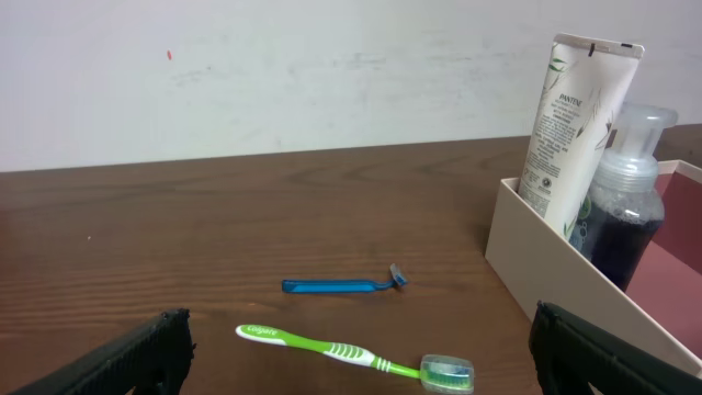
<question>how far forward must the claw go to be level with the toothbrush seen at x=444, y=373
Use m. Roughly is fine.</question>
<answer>0.10 metres ahead.</answer>
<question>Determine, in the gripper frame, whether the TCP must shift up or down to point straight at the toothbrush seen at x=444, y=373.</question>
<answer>It's down.</answer>
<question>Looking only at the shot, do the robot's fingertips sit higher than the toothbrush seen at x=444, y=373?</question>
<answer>Yes.</answer>
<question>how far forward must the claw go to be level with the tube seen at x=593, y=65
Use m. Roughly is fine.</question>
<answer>0.18 metres ahead.</answer>
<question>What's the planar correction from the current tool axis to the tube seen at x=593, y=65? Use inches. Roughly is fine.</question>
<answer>Go 6 inches right and 2 inches up.</answer>
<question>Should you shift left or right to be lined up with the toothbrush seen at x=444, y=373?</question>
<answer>Right, that's it.</answer>
